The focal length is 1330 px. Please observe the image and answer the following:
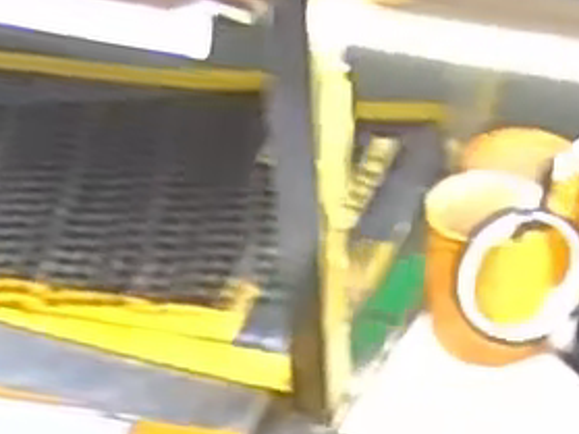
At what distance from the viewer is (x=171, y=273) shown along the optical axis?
1.016 m

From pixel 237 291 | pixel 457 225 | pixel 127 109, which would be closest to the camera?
pixel 457 225

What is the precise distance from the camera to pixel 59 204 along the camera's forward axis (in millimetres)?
1109

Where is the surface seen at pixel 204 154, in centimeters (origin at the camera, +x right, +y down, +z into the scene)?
(-7.4, -5.4, 115.9)

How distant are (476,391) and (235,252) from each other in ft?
0.781

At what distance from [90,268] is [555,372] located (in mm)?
359

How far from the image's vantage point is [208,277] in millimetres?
1004

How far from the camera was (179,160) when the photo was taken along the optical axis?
1.155 meters

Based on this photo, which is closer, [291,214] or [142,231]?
[291,214]

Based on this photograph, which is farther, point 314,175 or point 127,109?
point 127,109

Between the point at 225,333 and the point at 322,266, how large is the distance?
16.8 centimetres

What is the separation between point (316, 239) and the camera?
2.533ft

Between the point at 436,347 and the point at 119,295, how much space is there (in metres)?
0.241

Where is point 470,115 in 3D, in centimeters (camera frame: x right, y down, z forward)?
(13.9, -7.9, 104.1)

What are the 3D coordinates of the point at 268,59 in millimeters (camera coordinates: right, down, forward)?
(-12, -87, 741)

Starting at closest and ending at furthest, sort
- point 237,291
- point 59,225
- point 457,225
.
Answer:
1. point 457,225
2. point 237,291
3. point 59,225

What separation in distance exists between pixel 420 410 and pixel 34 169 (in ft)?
1.491

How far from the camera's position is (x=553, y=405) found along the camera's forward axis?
875mm

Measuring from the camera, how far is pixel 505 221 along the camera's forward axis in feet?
2.806

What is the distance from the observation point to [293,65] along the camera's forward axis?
0.725m

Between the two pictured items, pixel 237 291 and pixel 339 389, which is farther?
pixel 237 291

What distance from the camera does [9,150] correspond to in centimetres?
118.1

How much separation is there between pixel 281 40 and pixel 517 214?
0.734 feet
